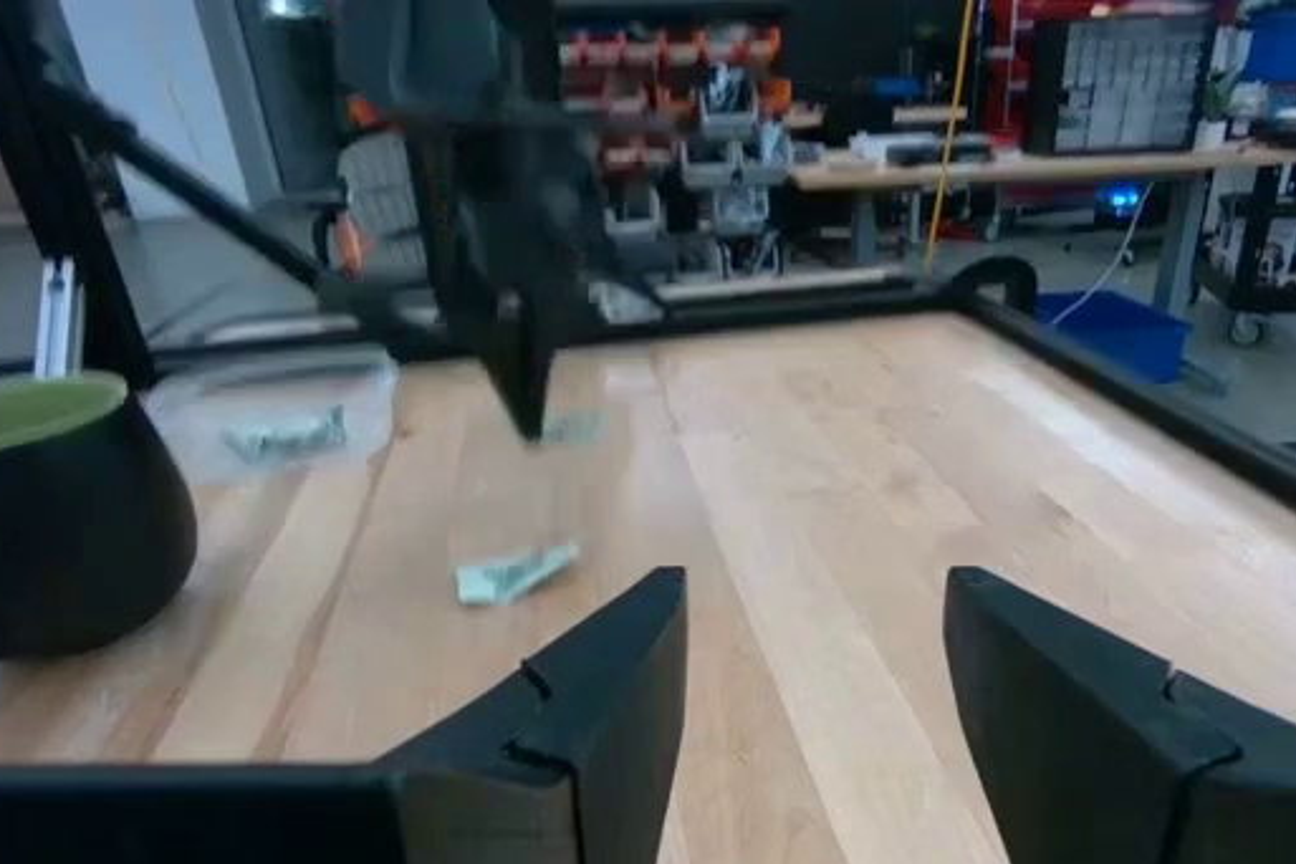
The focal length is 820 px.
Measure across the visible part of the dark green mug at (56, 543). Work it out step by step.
True size ≈ 12.3 cm
Edge pixels: (47, 379), (62, 652)
Size in pixels = √((62 - 47)² + (652 - 379)²) = 273 px
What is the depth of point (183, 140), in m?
4.535
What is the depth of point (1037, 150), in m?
2.546
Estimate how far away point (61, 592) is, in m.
0.333
